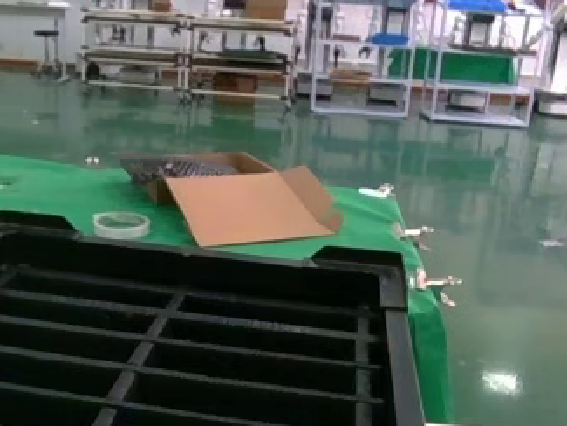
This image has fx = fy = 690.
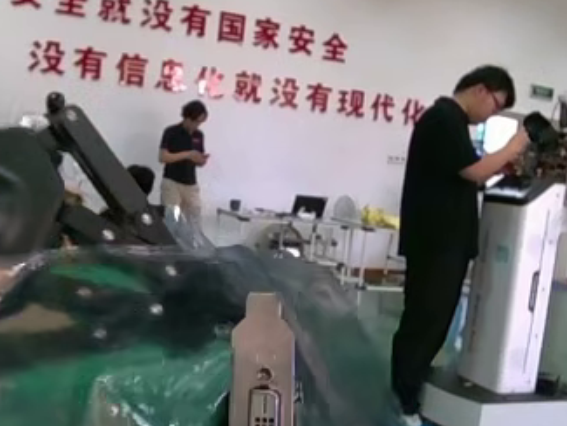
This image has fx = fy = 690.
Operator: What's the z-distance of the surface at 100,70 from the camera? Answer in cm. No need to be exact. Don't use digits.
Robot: six hundred four centimetres
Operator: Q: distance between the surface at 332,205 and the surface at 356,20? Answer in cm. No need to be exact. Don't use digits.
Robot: one hundred ninety-one centimetres
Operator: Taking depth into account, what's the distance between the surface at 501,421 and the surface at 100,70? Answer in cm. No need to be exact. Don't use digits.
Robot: four hundred fifty-eight centimetres
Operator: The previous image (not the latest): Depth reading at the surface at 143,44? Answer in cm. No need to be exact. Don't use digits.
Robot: six hundred nineteen centimetres
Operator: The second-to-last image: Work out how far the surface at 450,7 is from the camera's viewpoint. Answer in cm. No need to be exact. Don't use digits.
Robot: five hundred seventy-four centimetres
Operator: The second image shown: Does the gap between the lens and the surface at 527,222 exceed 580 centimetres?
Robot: nope
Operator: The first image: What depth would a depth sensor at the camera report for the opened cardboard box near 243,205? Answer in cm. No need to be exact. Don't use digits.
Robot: one hundred nine centimetres
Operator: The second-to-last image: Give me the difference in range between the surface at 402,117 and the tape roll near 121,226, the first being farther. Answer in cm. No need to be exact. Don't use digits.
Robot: five hundred seventeen centimetres
